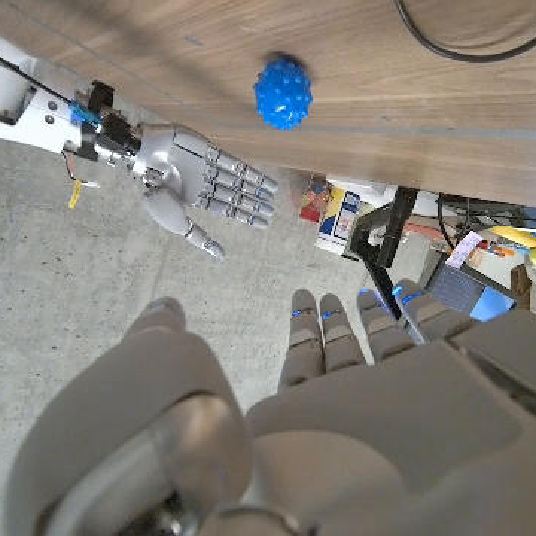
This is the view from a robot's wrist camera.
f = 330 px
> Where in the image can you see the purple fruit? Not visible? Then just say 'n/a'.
n/a
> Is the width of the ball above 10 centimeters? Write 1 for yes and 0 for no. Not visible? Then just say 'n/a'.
0
